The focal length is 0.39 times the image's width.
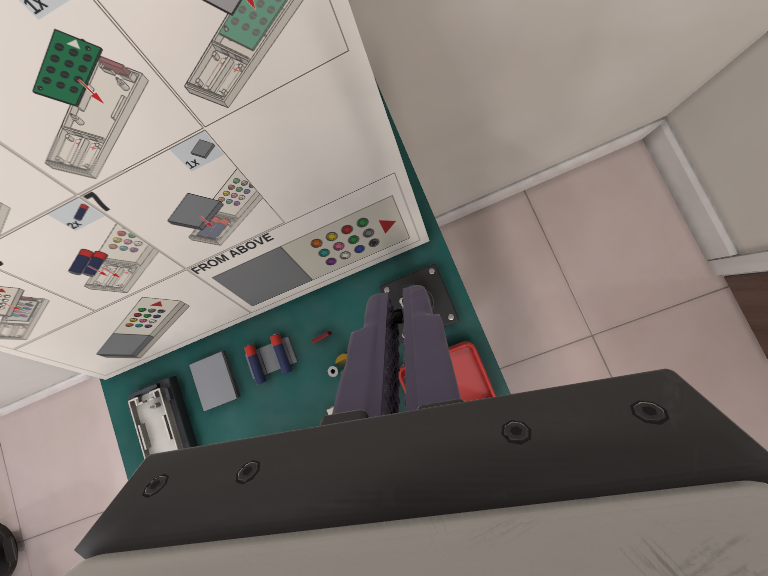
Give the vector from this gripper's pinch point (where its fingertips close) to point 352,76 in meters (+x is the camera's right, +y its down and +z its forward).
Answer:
(-0.027, -0.140, 0.044)

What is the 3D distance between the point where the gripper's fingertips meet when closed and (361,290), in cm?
19.5

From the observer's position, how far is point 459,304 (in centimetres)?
32.7

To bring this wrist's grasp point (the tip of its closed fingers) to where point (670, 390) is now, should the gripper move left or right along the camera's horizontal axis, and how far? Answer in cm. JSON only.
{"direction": "right", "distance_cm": 4.0}

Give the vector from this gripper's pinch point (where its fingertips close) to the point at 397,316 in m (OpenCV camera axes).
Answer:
(-0.003, 0.002, -0.028)

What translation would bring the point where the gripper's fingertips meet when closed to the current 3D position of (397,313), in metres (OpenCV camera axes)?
(-0.003, 0.001, -0.025)

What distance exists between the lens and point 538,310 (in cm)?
106.3

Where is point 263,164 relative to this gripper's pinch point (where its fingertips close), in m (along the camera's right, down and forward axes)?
(-0.093, -0.097, 0.073)

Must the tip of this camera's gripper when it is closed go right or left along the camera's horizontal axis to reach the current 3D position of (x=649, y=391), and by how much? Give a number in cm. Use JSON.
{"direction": "right", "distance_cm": 3.7}

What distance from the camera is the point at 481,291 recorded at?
1.097 m

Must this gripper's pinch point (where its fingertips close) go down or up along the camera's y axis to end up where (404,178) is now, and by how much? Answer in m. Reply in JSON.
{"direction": "up", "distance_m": 0.100}

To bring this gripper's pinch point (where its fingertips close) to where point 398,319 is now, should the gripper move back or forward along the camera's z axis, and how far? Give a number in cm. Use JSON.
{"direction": "back", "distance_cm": 2.5}

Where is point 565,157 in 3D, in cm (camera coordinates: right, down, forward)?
(54.6, -39.3, 95.7)

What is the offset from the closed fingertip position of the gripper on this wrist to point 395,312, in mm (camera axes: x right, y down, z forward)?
(-3, 1, -23)

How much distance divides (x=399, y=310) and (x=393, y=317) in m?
0.020

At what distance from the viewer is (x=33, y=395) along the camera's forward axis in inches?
49.71

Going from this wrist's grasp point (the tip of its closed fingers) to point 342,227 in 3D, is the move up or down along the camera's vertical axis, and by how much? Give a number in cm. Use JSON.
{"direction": "up", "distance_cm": 6.4}

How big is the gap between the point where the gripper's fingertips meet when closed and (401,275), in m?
0.188
